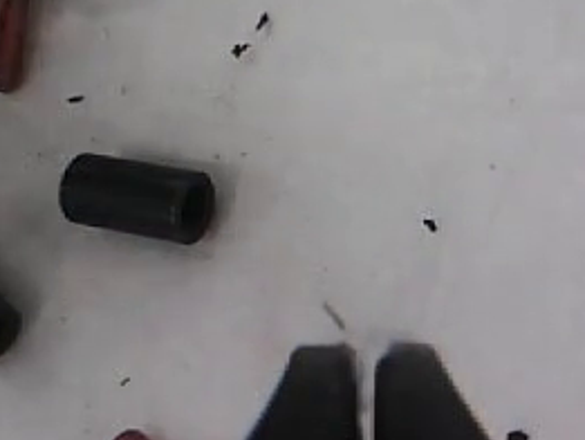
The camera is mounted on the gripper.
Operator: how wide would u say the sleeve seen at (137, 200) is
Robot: To grasp the sleeve seen at (137, 200), the gripper must open about 1.8cm.
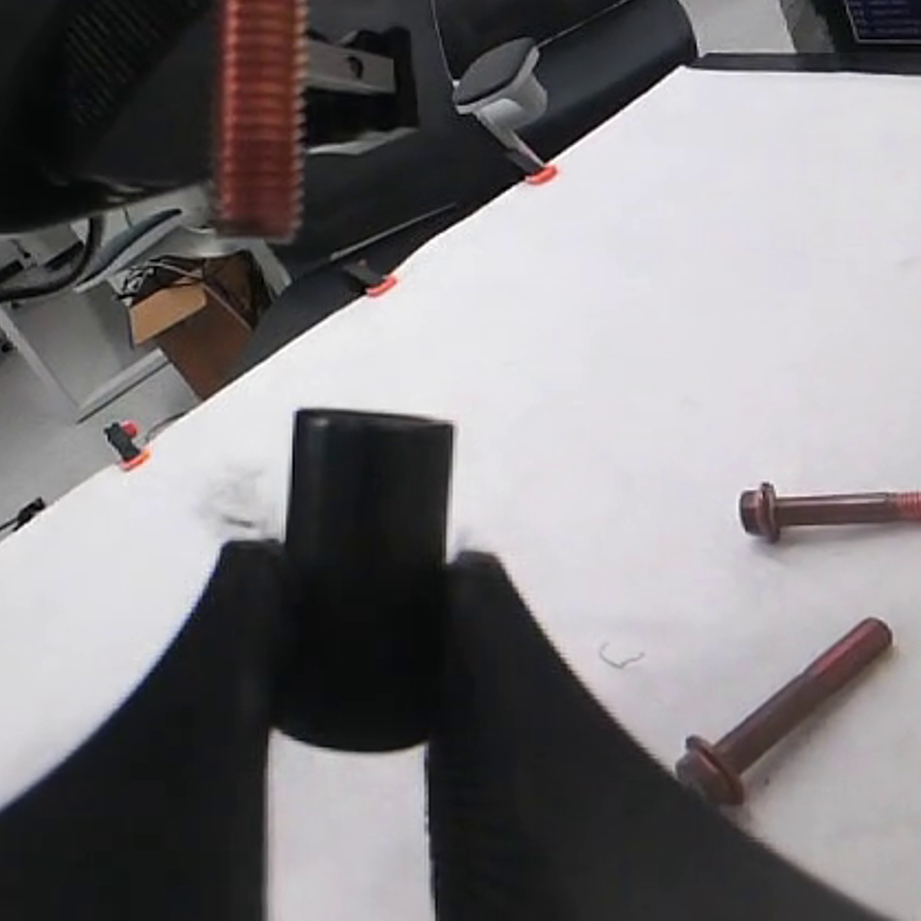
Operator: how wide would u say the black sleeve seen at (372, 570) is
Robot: To grasp the black sleeve seen at (372, 570), the gripper must open about 1.6cm.
